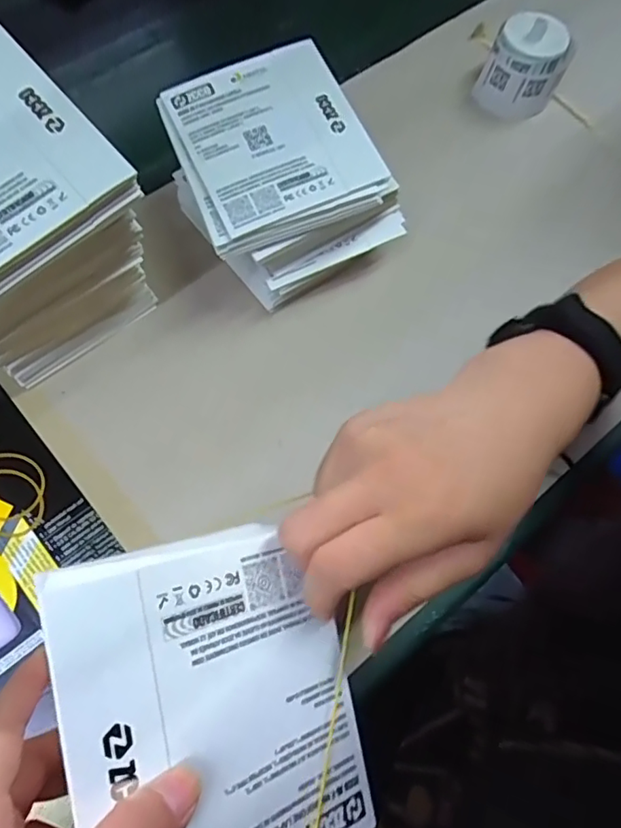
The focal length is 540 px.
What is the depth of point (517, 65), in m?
0.427
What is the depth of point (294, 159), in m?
0.337
